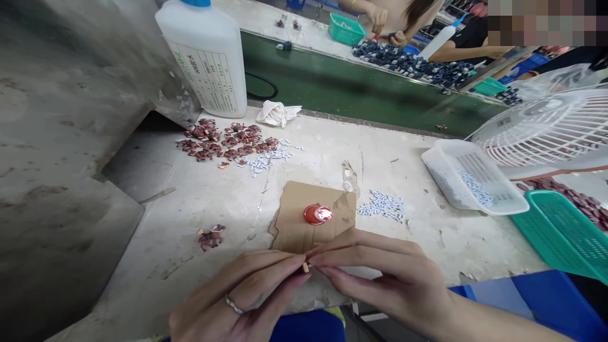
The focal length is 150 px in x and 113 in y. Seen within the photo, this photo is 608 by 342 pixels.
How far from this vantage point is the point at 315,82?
415mm

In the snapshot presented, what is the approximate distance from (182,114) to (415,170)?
470 millimetres

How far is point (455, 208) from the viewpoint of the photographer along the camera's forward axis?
0.32 meters

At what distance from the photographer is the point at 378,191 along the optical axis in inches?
11.03

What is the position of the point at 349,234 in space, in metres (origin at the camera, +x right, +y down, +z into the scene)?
(0.045, 0.077, 0.138)

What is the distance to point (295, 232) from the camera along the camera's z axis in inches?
8.15

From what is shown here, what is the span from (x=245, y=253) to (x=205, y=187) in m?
0.13

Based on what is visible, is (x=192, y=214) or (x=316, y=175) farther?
(x=316, y=175)

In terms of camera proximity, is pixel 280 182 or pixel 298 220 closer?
pixel 298 220

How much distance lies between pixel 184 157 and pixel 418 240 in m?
0.42

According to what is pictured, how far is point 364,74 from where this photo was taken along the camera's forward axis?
55.1 cm

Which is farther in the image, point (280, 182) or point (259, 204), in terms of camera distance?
point (280, 182)

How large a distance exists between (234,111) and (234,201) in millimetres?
198

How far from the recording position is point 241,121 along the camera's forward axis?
27.0cm

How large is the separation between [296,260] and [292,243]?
0.07 meters

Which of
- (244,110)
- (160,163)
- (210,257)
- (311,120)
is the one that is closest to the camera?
(210,257)

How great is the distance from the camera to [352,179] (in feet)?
0.93

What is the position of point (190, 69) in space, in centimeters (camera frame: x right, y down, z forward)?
(-13.2, -16.3, 17.7)

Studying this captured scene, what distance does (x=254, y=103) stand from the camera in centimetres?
30.6

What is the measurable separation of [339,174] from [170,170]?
26.8cm

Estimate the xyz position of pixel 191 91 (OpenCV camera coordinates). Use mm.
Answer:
(-161, -155, 216)

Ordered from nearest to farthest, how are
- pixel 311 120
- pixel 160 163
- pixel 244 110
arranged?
1. pixel 160 163
2. pixel 244 110
3. pixel 311 120

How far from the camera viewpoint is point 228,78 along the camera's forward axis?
190 millimetres
